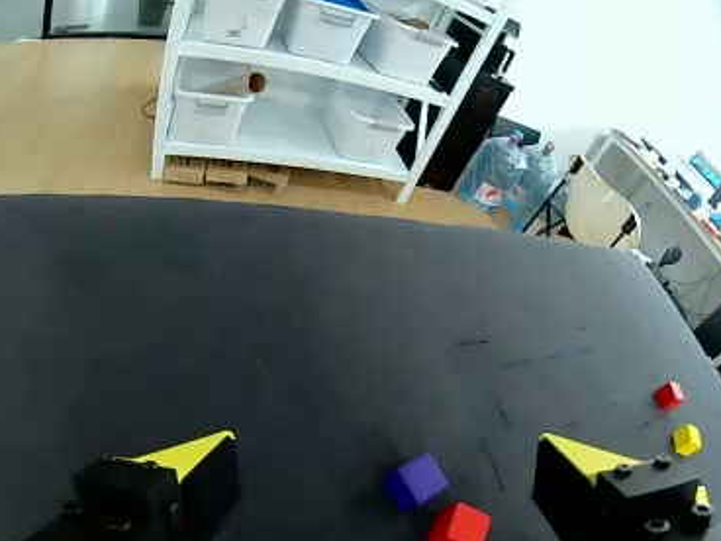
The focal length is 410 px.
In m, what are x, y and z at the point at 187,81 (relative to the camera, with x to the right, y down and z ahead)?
(-0.653, -0.708, 1.332)

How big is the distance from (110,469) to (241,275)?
30.0 cm

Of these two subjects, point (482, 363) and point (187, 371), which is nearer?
point (187, 371)

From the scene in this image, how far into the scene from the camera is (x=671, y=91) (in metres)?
2.234

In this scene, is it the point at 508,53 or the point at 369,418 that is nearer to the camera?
the point at 369,418

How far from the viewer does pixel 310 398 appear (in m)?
0.301

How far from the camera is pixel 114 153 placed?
1.474 m

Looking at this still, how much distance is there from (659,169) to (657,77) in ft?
2.584

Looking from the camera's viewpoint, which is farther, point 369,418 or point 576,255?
point 576,255

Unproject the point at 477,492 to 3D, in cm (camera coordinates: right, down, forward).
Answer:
(9.2, 17.8, 28.7)

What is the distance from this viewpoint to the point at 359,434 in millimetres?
293

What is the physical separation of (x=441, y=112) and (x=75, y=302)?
5.379 feet

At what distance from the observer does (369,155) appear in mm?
1739

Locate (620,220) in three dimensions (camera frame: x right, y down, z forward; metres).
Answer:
(1.040, -0.214, 1.419)

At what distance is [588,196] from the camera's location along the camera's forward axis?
155.4cm

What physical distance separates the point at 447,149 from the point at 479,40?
0.596m

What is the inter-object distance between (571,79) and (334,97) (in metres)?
1.564

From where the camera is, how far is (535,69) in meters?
2.096

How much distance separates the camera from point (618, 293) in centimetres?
62.3

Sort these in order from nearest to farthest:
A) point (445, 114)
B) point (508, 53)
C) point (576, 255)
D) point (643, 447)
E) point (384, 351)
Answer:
point (384, 351)
point (643, 447)
point (576, 255)
point (445, 114)
point (508, 53)

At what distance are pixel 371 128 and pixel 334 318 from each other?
1.407 m

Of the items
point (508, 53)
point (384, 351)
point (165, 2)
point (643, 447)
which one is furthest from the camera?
point (165, 2)

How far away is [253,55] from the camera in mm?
1223
